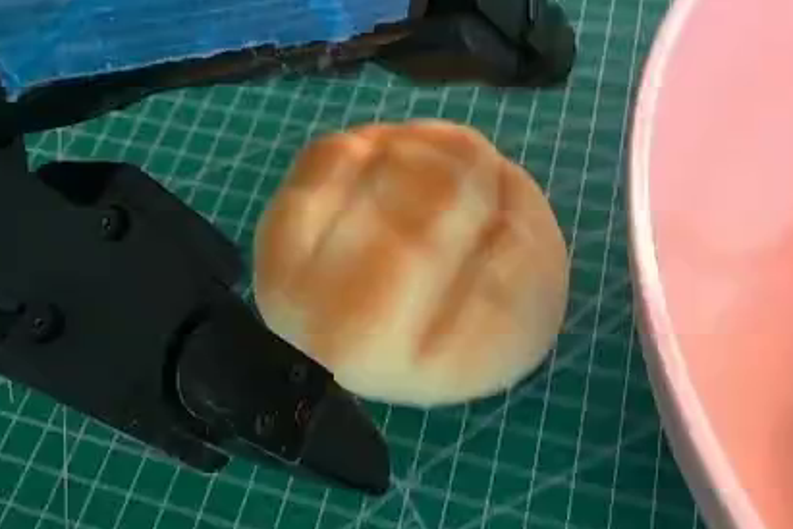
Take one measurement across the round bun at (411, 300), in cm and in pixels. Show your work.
True size ~ 6.8 cm
Edge pixels: (411, 120), (411, 404)
Size in the image = 404 - 120 = 284 px
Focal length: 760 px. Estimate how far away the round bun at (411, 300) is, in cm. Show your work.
Depth = focal length * true size / size in the image = 760 * 6.8 / 284 = 18.2 cm
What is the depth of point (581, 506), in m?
0.180
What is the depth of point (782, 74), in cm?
18.0
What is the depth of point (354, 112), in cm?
24.8
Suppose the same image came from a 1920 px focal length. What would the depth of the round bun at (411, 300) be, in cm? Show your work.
Depth = focal length * true size / size in the image = 1920 * 6.8 / 284 = 46.0 cm
